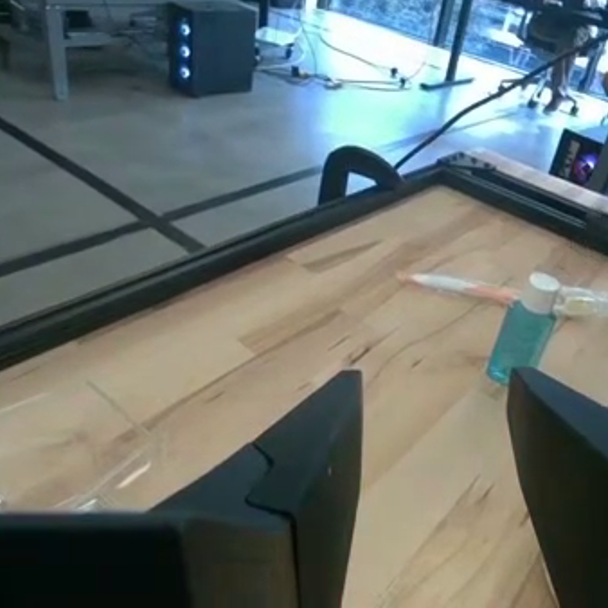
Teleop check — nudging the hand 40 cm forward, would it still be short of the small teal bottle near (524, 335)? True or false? False.
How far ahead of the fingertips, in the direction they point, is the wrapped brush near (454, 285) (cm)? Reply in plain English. It's 42 cm.
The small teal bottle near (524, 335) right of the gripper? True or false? True.
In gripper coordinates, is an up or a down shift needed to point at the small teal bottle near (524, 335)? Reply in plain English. The gripper should go down.
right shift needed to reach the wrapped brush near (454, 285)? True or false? True.
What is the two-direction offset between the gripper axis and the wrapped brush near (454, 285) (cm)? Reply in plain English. Go 5 cm right and 13 cm down.
